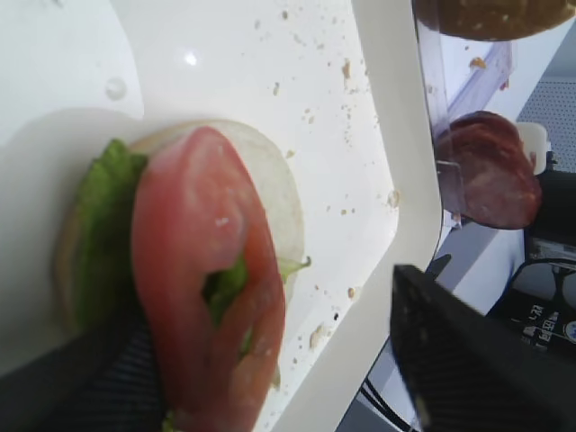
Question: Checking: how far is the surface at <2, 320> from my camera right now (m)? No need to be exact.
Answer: 0.11 meters

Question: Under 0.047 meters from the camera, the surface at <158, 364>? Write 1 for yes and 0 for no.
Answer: 0

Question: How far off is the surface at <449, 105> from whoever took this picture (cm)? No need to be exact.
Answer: 30 centimeters

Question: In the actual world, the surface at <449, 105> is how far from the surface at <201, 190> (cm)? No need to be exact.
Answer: 24 centimeters

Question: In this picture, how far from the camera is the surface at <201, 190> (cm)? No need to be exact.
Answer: 11 centimeters

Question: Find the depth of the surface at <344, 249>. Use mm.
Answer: 233 millimeters

